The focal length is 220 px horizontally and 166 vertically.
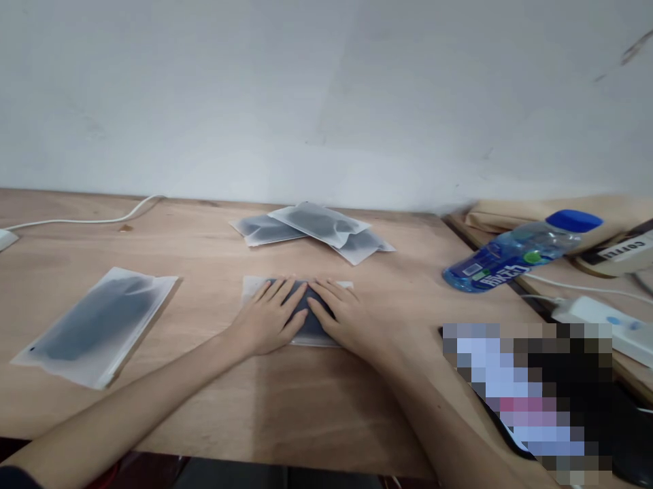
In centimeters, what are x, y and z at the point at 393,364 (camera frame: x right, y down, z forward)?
(6.9, 17.8, 28.3)

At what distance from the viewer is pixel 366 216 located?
0.627 metres

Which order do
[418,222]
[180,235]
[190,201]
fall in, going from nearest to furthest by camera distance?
1. [180,235]
2. [190,201]
3. [418,222]

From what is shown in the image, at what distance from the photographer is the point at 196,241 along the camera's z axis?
1.362 ft

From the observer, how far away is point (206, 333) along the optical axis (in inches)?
11.35

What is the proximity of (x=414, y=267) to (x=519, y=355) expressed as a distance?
208 mm

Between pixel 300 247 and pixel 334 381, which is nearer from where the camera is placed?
pixel 334 381

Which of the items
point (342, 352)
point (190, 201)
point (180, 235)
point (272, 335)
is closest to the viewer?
point (272, 335)

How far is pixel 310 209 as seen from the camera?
0.488 m

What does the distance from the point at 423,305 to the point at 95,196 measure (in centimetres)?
81.8

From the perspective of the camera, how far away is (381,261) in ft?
1.641

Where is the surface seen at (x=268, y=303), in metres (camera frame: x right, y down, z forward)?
(-0.085, 0.116, 0.314)

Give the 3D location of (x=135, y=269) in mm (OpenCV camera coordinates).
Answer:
(-348, 63, 323)

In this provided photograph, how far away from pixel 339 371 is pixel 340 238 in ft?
0.900

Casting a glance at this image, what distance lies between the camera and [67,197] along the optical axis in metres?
0.400

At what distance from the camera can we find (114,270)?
0.295 metres

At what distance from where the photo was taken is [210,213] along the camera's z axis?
49.4cm

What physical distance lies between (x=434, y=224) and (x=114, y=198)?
85.3 centimetres

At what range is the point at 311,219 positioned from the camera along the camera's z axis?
1.527 ft

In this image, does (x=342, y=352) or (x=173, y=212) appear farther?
(x=173, y=212)

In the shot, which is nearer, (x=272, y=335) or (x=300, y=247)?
(x=272, y=335)

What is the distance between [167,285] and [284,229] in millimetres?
264

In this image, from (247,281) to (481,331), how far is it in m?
0.368
